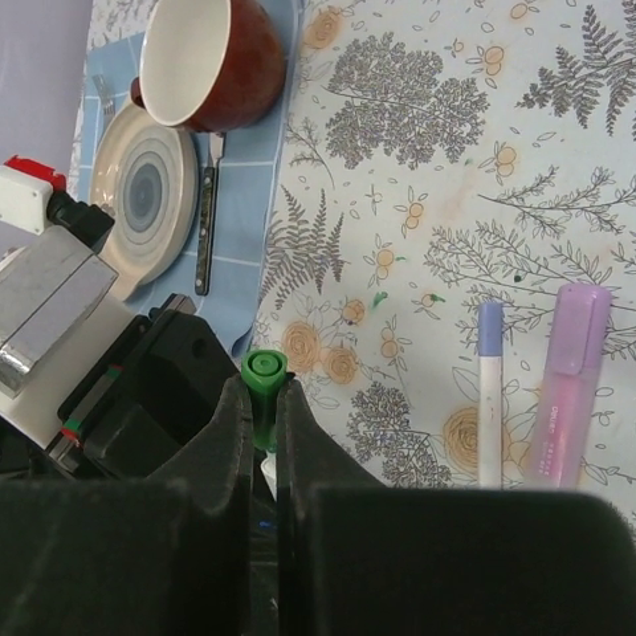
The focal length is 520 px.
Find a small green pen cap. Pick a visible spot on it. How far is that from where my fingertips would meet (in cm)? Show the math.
Where the fingertips would meet: at (268, 390), depth: about 14.9 cm
Small green pen cap: at (263, 367), depth: about 13.6 cm
Forward = object depth - fingertip depth = 13.6 - 14.9 = -1.3 cm
Right of the fingertips: about -0.1 cm
Down from the fingertips: about -0.8 cm
Total distance = sqrt(forward^2 + right^2 + down^2) = sqrt((-1.3)^2 + (-0.1)^2 + (-0.8)^2) = 1.5 cm
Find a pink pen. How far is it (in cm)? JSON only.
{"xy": [583, 305], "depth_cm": 24.8}
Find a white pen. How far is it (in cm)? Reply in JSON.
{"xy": [489, 444], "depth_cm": 29.0}
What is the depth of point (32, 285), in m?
0.14
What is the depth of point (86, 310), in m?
0.14
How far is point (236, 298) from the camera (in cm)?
45.2
